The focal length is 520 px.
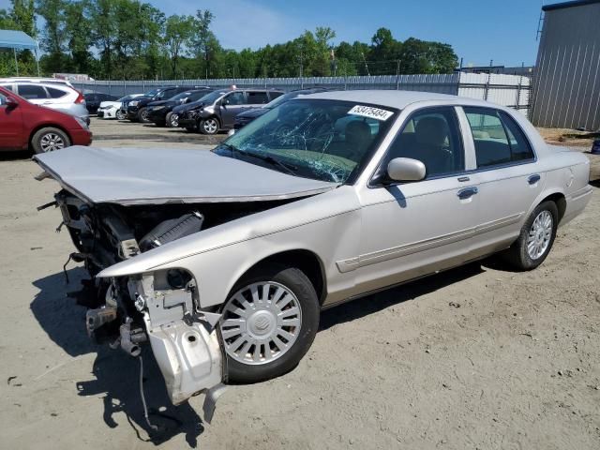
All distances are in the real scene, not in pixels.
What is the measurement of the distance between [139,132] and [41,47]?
73.6m

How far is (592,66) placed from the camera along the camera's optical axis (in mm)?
20234

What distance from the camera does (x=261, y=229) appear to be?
9.62 ft

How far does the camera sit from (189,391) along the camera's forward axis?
2.53m

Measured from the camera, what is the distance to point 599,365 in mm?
3549

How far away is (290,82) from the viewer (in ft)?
92.0

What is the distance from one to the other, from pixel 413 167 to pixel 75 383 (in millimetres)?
2482

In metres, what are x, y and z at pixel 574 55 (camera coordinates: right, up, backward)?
(10.97, 6.77, -20.88)

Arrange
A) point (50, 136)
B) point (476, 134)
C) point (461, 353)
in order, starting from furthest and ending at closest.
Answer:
point (50, 136) > point (476, 134) > point (461, 353)

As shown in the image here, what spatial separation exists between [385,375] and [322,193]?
1230 mm

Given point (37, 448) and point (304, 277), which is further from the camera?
point (304, 277)

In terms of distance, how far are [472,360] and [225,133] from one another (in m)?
16.5

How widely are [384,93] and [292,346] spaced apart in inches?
90.3

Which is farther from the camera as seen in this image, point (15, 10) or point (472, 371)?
point (15, 10)

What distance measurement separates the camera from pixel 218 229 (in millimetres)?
2838

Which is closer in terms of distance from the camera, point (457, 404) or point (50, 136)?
point (457, 404)

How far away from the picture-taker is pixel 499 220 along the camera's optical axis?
4438 millimetres

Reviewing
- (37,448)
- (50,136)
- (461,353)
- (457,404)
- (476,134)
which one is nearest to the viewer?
(37,448)

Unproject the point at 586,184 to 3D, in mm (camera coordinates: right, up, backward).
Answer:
(3055, 435, -5566)

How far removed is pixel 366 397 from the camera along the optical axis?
10.2ft

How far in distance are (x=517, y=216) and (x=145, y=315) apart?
3.43 metres

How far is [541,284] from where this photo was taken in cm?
492

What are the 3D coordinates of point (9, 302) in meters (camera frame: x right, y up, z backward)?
(-2.30, -0.61, -4.14)
